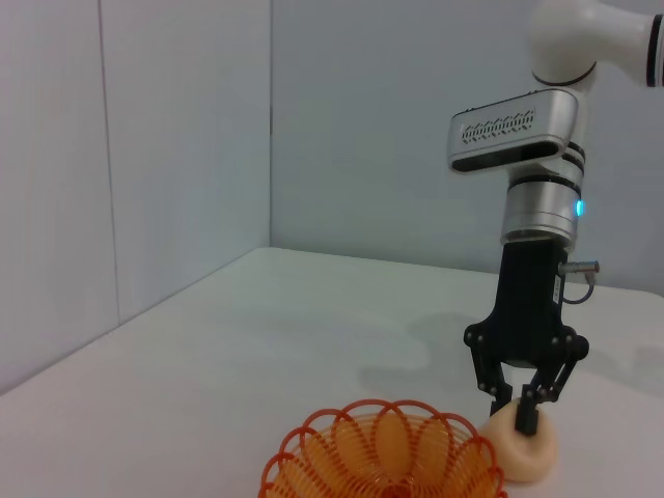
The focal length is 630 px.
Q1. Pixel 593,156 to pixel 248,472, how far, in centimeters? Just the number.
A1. 63.3

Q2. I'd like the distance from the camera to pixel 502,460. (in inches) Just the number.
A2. 18.0

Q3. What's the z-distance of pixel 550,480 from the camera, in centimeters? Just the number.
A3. 46.8

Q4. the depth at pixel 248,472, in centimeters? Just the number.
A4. 46.8

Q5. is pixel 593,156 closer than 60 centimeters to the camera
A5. No.

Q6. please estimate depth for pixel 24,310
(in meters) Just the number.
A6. 0.561

